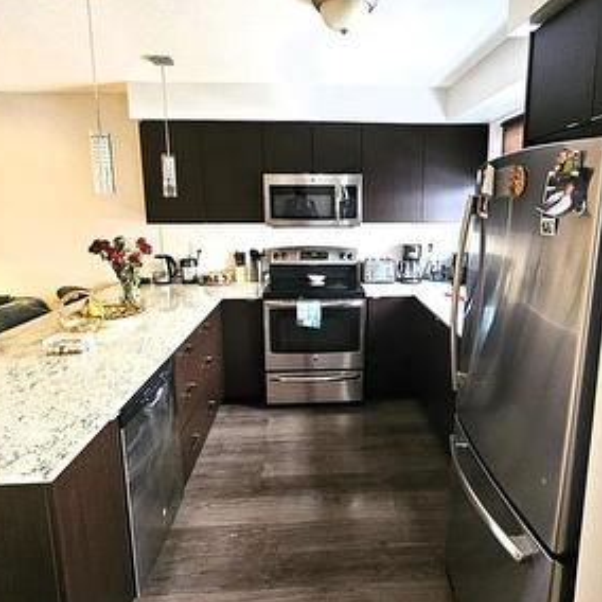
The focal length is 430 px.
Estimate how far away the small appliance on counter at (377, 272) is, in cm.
364.8
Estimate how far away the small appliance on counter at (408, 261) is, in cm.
374.6
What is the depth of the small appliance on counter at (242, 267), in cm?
372.3
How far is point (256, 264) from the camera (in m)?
3.688
